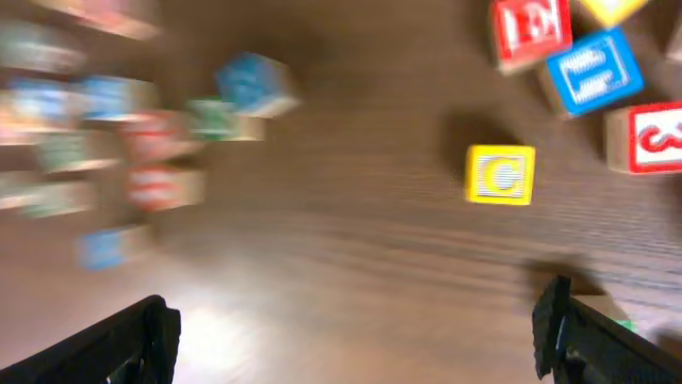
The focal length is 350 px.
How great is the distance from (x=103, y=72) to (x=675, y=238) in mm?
411

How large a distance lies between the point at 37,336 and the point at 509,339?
0.47 meters

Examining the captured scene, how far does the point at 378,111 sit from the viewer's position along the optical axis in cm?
21.9

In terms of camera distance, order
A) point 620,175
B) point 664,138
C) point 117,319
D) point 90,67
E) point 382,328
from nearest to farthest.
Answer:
point 117,319, point 664,138, point 620,175, point 382,328, point 90,67

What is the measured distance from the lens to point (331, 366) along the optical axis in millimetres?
258

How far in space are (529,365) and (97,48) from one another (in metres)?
0.40

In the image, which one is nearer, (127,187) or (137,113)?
(137,113)

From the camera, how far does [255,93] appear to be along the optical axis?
0.21 m

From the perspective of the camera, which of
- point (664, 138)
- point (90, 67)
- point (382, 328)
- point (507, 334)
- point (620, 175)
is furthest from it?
point (90, 67)

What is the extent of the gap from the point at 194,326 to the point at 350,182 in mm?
193

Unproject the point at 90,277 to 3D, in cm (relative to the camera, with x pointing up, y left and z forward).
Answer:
(-8.5, 24.4, 33.7)

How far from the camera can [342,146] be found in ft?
0.76

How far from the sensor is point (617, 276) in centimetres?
18.8

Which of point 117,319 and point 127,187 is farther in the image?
point 127,187

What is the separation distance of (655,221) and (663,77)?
7.3 centimetres

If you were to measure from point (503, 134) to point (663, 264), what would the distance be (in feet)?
0.34

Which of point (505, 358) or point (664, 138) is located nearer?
point (664, 138)

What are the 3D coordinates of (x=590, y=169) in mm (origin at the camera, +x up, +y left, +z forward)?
(12, -137, 185)

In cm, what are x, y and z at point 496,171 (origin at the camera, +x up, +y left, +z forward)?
(1.0, -7.9, 17.3)

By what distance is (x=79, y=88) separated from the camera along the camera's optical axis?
0.30m

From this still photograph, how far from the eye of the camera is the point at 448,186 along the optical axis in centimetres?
21.1

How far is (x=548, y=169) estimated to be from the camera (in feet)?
0.63

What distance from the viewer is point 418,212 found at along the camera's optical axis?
0.22 m
